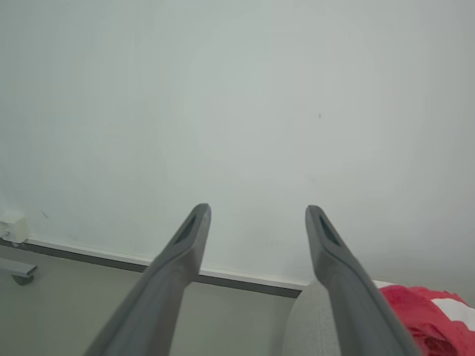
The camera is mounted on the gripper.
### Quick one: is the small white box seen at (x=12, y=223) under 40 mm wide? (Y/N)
N.

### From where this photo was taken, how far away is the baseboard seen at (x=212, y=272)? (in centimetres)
81.3 cm.

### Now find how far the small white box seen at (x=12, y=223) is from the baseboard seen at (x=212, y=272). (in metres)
0.720 m.

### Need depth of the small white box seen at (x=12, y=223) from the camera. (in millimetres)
808 mm.

